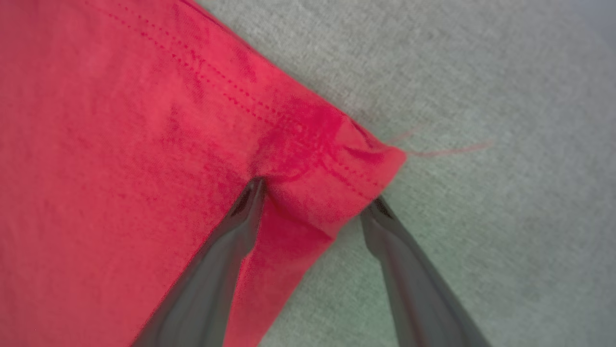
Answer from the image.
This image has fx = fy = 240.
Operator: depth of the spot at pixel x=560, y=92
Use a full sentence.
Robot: The distance between the camera and the spot at pixel x=560, y=92 comes out to 8.3cm.
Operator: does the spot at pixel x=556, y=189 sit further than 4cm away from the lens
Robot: yep
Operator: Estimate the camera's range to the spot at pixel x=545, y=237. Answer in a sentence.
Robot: Looking through the camera, the spot at pixel x=545, y=237 is about 9.3cm away.
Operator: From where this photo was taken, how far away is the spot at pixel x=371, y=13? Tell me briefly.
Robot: The depth at the spot at pixel x=371, y=13 is 8.4cm.
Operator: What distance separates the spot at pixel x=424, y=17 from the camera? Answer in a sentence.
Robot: The spot at pixel x=424, y=17 lies at roughly 8.3cm from the camera.
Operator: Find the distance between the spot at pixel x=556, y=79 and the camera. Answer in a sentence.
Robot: The spot at pixel x=556, y=79 lies at roughly 8.2cm from the camera.
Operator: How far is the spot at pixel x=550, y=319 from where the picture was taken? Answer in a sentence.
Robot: From the viewpoint of this photo, the spot at pixel x=550, y=319 is 9.9cm away.
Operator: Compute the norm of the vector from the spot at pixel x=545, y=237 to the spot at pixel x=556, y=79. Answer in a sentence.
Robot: The direct distance between the spot at pixel x=545, y=237 and the spot at pixel x=556, y=79 works out to 6.3cm.
